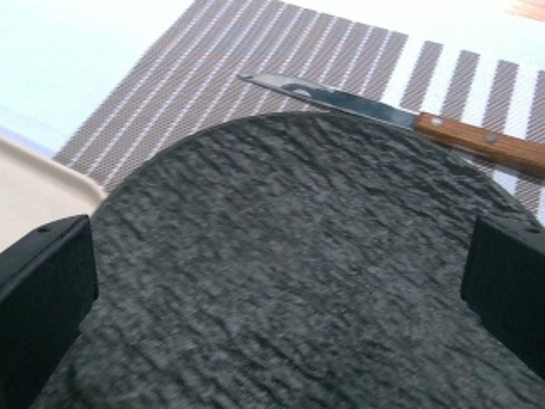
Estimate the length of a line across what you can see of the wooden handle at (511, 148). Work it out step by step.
Physical size ≈ 1.4 cm
Edges: (507, 164), (515, 138)
Size in the image = √((515 − 507)² + (164 − 138)²) = 27 px
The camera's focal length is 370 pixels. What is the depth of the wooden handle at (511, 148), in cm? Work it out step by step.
Distance from the camera = focal length × physical size / size in the image = 370 × 1.4 / 27 = 19.2 cm
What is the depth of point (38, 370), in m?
0.067
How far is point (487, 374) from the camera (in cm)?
13.4
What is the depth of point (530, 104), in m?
0.211
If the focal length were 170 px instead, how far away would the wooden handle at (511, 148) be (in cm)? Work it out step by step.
Distance from the camera = focal length × physical size / size in the image = 170 × 1.4 / 27 = 8.8 cm
